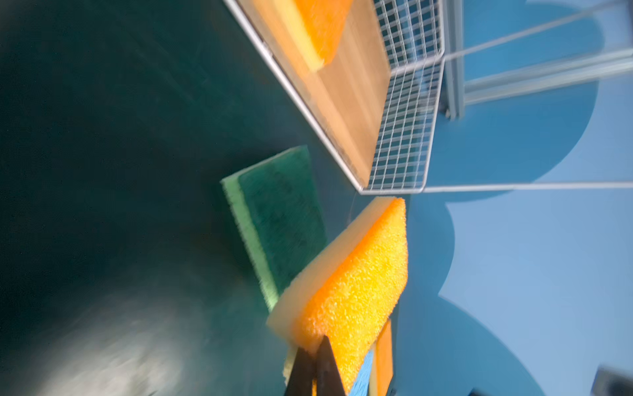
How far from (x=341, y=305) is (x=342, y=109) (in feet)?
0.598

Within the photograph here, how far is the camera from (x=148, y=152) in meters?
0.105

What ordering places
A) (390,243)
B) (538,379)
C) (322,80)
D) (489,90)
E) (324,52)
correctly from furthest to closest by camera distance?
1. (489,90)
2. (538,379)
3. (322,80)
4. (324,52)
5. (390,243)

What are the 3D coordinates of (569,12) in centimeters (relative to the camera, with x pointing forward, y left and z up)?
(36.6, -39.4, 27.1)

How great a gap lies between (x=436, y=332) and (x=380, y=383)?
20.0cm

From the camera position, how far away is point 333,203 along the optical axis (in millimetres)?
244

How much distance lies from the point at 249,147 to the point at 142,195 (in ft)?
0.223

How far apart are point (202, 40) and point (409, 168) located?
0.229 meters

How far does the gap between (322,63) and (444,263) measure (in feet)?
1.626

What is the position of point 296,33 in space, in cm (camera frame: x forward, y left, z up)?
(15.4, 1.3, 10.3)

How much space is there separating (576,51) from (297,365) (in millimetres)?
654

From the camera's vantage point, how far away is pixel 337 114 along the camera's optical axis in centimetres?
22.1

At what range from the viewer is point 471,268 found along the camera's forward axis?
0.479 metres

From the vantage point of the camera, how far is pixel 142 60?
10.3 cm

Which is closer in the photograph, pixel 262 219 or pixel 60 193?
pixel 60 193

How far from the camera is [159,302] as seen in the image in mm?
110

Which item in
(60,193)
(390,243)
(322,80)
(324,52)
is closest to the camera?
(60,193)

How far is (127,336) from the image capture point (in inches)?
3.90

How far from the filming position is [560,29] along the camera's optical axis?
38.6 cm

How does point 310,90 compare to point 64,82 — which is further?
point 310,90

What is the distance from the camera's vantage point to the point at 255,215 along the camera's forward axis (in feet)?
0.444

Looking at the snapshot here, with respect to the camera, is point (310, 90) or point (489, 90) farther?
point (489, 90)

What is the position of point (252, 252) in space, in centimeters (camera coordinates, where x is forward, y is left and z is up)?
(13.7, 4.0, -3.2)
